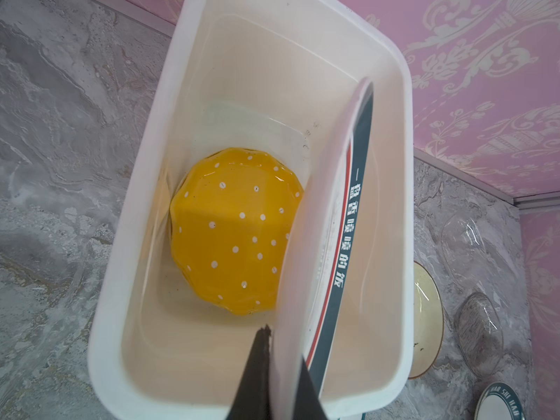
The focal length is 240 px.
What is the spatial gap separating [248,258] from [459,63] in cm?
40.1

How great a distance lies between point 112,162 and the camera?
28.6 cm

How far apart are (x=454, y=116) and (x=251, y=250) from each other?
17.54 inches

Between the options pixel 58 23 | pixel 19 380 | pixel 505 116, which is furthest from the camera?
pixel 505 116

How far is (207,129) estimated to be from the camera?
33.6cm

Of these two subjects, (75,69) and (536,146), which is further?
(536,146)

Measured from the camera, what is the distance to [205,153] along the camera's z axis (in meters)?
0.328

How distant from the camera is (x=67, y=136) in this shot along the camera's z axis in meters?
0.271

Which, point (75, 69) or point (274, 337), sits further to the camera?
point (75, 69)

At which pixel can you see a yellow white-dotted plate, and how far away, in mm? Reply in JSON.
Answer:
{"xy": [231, 233], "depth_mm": 288}

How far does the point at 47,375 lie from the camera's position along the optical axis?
0.236 m

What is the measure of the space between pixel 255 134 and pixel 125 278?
10.96 inches

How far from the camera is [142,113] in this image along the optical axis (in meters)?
0.309

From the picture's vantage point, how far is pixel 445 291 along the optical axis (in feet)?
1.636

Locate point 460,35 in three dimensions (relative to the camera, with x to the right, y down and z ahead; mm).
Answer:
(237, -215, 309)

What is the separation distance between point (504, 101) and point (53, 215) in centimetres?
66.4

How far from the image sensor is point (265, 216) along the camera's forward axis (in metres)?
0.310

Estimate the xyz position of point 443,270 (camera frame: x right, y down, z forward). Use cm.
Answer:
(34.8, 12.0, 50.7)
